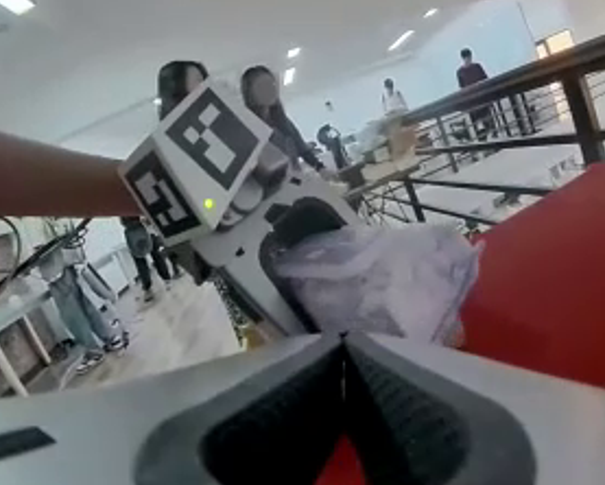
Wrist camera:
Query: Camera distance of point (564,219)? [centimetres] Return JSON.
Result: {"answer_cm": 47.5}
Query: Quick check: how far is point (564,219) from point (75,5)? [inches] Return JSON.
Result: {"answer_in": 174.9}
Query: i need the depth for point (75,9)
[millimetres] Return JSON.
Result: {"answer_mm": 2696}
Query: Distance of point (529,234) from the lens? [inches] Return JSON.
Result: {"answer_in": 19.4}
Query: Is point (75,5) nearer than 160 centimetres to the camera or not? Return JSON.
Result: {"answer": false}
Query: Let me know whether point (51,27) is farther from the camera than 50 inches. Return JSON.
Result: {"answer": true}
